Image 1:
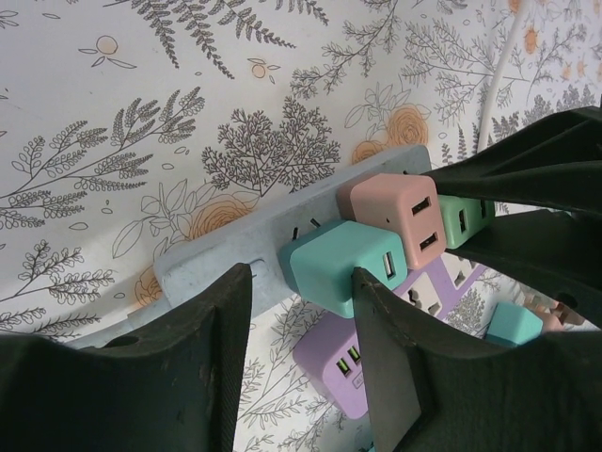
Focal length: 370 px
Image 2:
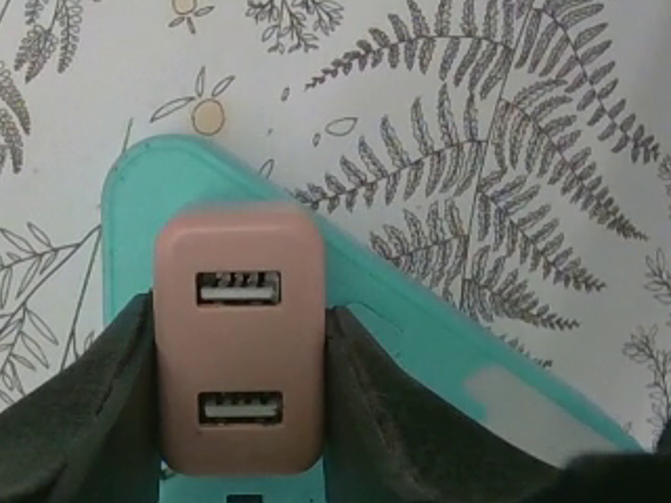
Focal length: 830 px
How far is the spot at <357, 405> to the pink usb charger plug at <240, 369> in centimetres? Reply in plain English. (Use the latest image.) The 3D distance between the spot at <357, 405> and the pink usb charger plug at <240, 369> comes to 3.2cm.
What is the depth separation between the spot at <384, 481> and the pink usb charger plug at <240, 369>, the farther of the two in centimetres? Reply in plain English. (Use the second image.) The pink usb charger plug at <240, 369> is farther from the camera than the spot at <384, 481> by 5.2cm.
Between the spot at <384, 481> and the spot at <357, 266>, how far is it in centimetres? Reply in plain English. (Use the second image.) In the real scene, the spot at <357, 266> and the spot at <384, 481> are separated by 9.8cm, point to point.
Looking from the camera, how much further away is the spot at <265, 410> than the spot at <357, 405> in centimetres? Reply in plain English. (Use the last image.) Along the optical axis, the spot at <265, 410> lies beyond the spot at <357, 405> by 3.0cm.
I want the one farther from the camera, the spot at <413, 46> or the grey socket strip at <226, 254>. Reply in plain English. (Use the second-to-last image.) In terms of distance to the camera, between the spot at <413, 46> and the grey socket strip at <226, 254> the larger belongs to the spot at <413, 46>.
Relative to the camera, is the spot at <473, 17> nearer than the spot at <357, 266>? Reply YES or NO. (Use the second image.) NO
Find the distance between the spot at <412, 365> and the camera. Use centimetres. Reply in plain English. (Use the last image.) From where the picture was taken, the spot at <412, 365> is about 17.4cm away.
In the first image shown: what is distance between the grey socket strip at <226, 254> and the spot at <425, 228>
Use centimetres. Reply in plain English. A string stretched from the grey socket strip at <226, 254> to the spot at <425, 228> would measure 9.2cm.
